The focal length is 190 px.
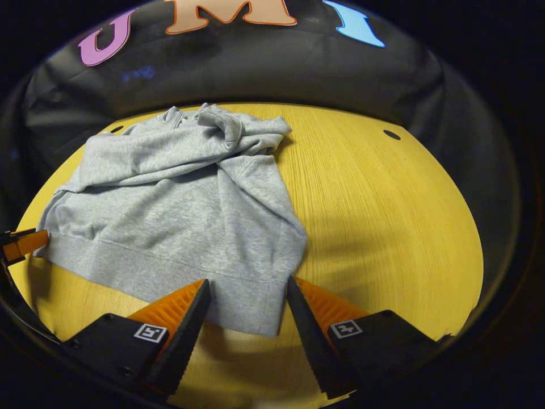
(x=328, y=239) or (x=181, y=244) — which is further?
(x=328, y=239)

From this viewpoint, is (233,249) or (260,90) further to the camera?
(260,90)

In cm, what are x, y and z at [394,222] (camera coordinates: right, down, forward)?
(16.6, 2.6, 20.4)

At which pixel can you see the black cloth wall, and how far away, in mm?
[244, 74], 398 mm

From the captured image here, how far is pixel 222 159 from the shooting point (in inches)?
8.35

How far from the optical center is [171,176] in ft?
0.68

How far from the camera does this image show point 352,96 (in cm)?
44.2

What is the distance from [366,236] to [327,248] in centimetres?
5.4

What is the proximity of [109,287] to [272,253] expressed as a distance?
0.584 feet

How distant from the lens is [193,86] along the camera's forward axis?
1.354ft

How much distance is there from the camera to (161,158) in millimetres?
199

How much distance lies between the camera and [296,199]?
0.22 meters

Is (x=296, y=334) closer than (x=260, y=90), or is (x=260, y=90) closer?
(x=296, y=334)

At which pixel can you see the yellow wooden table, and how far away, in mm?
[380,215], 212 mm

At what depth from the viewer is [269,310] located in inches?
4.95

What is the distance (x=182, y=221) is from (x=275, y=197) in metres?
0.11

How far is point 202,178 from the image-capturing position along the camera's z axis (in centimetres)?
22.5

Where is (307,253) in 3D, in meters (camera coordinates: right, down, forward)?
(0.036, 0.054, 0.173)

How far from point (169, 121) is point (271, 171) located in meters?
0.32

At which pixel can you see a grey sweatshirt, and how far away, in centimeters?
(176, 209), 19.0 centimeters
